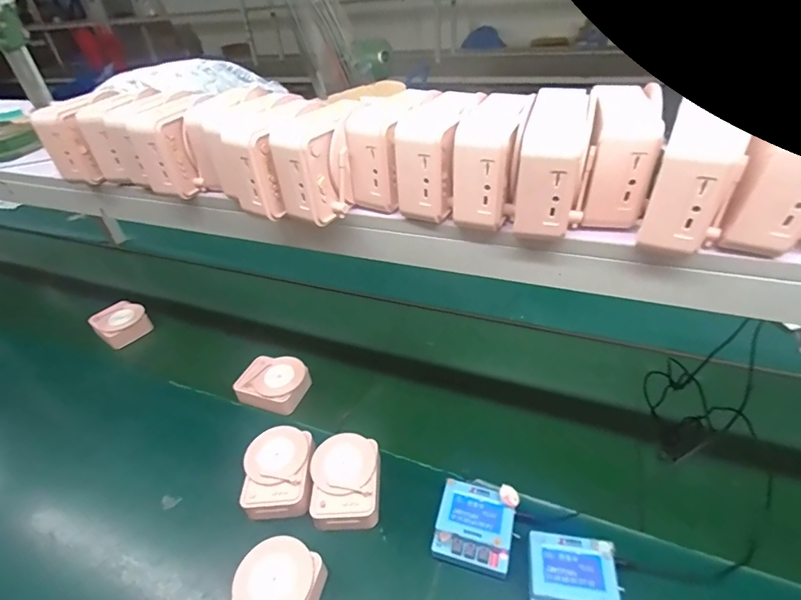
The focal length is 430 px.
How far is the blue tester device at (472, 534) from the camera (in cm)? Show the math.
Endpoints: (486, 487), (465, 566)
Real size: about 11.6 cm
Size in the image = sqrt((486 - 465)^2 + (566 - 487)^2) = 82 px
Depth = focal length * real size / size in the image = 430 * 11.6 / 82 = 60.8 cm
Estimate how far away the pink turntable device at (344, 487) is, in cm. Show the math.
Endpoints: (344, 433), (344, 530)
Real size: about 15.5 cm
Size in the image = 530 - 433 = 97 px
Depth = focal length * real size / size in the image = 430 * 15.5 / 97 = 68.7 cm
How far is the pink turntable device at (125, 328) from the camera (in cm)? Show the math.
Endpoints: (97, 335), (145, 309)
Real size: about 13.6 cm
Size in the image = sqrt((145 - 97)^2 + (335 - 309)^2) = 55 px
Depth = focal length * real size / size in the image = 430 * 13.6 / 55 = 106.3 cm
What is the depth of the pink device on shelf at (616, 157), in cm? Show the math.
Endpoints: (631, 85), (615, 229)
Real size: about 13.2 cm
Size in the image = sqrt((631 - 615)^2 + (229 - 85)^2) = 145 px
Depth = focal length * real size / size in the image = 430 * 13.2 / 145 = 39.1 cm
